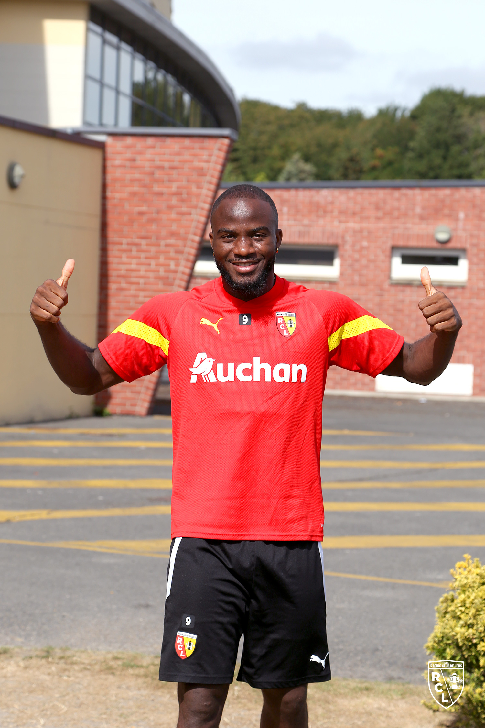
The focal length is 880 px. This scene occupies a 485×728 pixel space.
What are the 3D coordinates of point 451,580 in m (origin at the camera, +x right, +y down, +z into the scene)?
(1.47, 1.52, 6.20)

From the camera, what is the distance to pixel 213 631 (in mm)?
2680

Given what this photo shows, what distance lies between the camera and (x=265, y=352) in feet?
9.05

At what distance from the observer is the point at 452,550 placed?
7059mm

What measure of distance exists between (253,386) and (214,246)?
0.49m

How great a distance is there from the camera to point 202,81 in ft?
91.7

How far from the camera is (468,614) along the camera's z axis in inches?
142

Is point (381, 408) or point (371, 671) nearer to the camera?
point (371, 671)

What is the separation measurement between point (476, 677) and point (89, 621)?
7.68ft

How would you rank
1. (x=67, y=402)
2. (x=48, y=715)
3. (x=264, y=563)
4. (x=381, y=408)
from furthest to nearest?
(x=381, y=408)
(x=67, y=402)
(x=48, y=715)
(x=264, y=563)

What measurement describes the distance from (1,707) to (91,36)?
16633 mm

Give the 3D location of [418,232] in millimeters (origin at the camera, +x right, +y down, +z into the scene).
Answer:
(4309, -3211, 21562)

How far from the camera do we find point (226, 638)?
8.84 feet

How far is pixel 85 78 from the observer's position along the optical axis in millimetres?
18000

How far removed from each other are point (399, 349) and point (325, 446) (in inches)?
399

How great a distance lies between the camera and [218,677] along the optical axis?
2664 millimetres

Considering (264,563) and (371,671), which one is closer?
(264,563)

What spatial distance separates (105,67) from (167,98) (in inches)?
214

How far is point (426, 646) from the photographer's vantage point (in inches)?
148

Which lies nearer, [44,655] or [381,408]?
[44,655]

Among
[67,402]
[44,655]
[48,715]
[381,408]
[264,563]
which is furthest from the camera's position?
[381,408]

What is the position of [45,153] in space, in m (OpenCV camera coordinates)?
(-3.22, -3.43, 14.38)

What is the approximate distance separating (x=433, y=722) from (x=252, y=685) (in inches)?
54.6
